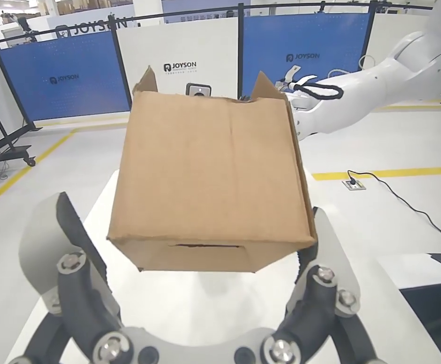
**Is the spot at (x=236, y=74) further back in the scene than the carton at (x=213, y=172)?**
Yes

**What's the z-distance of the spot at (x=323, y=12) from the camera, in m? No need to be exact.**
About 2.67 metres

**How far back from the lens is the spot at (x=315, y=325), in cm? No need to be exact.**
About 7 centimetres

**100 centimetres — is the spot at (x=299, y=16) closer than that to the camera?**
No

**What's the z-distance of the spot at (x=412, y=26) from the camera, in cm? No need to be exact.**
About 278 centimetres

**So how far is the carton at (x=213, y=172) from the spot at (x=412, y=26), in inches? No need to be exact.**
About 158 inches

